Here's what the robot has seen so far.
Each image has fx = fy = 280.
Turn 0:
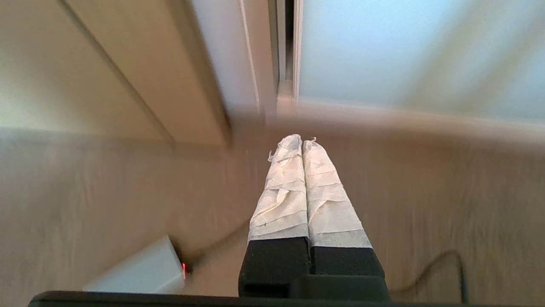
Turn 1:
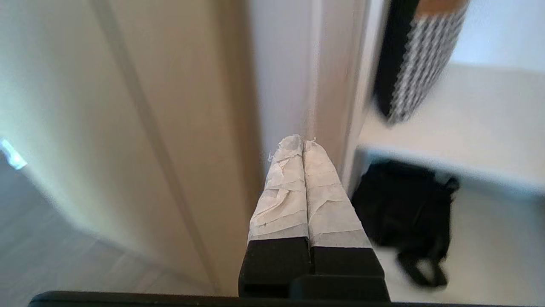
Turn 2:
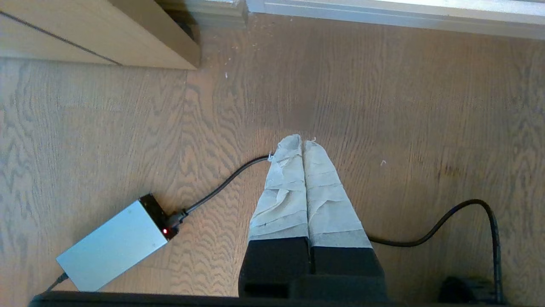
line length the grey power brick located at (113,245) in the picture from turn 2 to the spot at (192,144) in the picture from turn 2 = 25.9 cm
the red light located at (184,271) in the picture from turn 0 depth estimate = 65.0 cm
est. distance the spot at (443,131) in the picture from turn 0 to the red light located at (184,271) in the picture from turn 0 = 79.9 cm
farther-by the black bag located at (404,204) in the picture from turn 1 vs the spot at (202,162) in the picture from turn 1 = 46.5 cm
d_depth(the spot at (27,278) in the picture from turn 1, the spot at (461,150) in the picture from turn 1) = 41.4 cm
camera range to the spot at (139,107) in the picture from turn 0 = 65.0 cm
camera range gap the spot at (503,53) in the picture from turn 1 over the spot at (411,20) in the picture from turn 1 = 31.3 cm
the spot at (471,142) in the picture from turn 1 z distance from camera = 56.6 cm
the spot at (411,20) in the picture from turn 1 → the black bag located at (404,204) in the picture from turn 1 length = 61.9 cm
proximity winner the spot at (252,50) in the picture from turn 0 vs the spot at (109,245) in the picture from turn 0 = the spot at (252,50) in the picture from turn 0
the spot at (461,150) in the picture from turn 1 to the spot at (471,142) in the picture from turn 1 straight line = 3.8 cm
